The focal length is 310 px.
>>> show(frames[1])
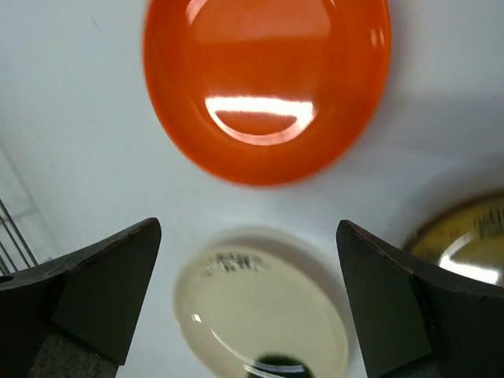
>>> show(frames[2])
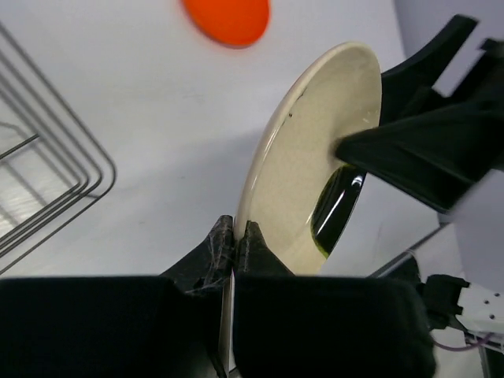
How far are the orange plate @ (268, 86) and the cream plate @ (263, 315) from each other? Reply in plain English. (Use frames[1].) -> 7 in
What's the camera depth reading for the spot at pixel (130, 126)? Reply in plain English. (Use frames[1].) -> Close to 10 in.
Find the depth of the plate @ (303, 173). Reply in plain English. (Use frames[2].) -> Maybe 8 in.
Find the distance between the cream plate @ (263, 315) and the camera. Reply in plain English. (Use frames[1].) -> It's 10 in away.
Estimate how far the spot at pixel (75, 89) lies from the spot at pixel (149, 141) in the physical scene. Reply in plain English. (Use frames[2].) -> roughly 4 in
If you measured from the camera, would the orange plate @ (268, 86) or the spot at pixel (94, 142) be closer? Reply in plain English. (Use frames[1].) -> The orange plate @ (268, 86).
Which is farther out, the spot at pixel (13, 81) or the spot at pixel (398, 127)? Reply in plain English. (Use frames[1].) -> The spot at pixel (13, 81) is farther.
